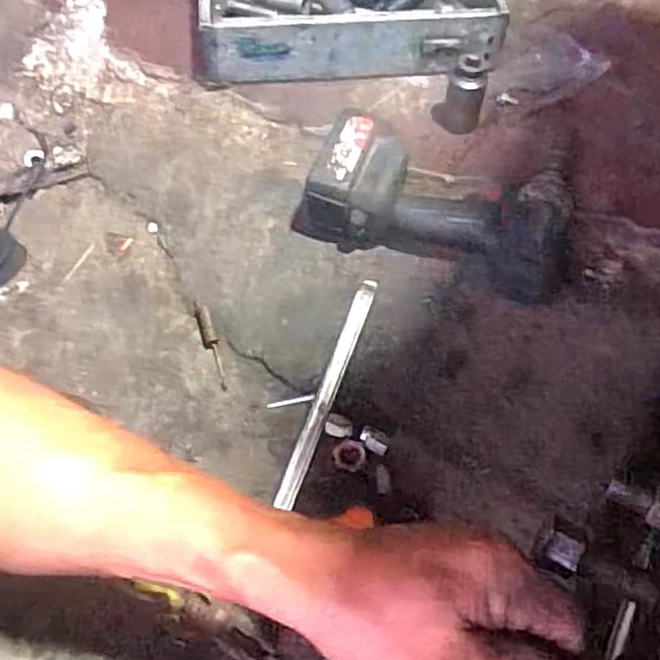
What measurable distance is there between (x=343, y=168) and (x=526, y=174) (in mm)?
190

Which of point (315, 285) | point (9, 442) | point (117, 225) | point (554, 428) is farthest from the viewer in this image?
point (117, 225)

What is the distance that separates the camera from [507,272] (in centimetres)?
66.5

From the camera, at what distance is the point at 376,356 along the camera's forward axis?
2.128 feet

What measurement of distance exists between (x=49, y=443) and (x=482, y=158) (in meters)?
0.561

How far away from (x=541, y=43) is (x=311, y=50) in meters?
0.287

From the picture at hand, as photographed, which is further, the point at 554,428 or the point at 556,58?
the point at 556,58

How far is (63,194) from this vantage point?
786 mm

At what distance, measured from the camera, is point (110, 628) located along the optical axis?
548 millimetres

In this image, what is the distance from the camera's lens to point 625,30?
878 mm

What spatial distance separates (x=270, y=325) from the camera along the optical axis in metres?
0.666

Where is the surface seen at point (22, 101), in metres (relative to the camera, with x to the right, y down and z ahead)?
(-0.380, -0.282, 0.856)

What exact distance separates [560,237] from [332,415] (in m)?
0.278

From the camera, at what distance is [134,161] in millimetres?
784

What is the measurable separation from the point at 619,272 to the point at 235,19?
47.5 cm

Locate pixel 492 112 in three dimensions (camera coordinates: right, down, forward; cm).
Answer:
(17.9, -24.0, 76.4)

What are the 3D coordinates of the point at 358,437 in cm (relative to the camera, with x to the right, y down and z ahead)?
(2.5, 9.4, 60.7)

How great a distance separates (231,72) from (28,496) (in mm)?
598

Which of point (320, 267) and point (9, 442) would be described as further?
point (320, 267)

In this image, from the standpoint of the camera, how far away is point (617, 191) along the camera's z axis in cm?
70.7

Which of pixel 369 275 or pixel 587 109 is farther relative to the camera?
pixel 587 109

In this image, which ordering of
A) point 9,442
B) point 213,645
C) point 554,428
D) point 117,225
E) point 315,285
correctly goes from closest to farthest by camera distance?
point 9,442 < point 213,645 < point 554,428 < point 315,285 < point 117,225

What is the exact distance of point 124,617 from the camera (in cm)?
55.0
